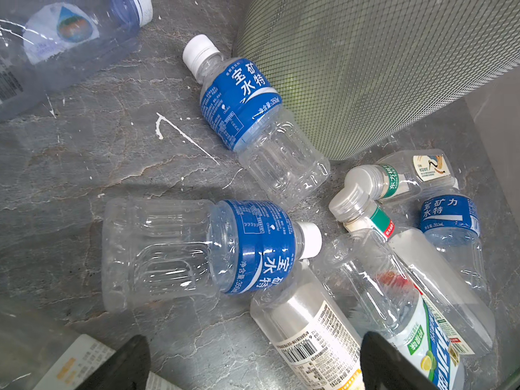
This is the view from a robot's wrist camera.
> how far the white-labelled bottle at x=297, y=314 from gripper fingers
It measures 8.7cm.
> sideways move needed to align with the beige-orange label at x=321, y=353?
My estimate is 4.7cm to the right.
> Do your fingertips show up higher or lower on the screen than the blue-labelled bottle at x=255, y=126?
The fingertips are lower in the picture.
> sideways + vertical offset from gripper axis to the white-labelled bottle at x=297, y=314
In gripper coordinates, pointing the fingers straight at the white-labelled bottle at x=297, y=314 calls for a shift of 3.0cm to the right and 5.2cm down.
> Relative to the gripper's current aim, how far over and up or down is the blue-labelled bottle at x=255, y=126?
The move is 0.2cm to the right and 5.4cm up.
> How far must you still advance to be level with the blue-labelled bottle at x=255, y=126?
15.0cm from the fingertips.
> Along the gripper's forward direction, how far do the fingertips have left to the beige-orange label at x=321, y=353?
Around 5.1cm to go.
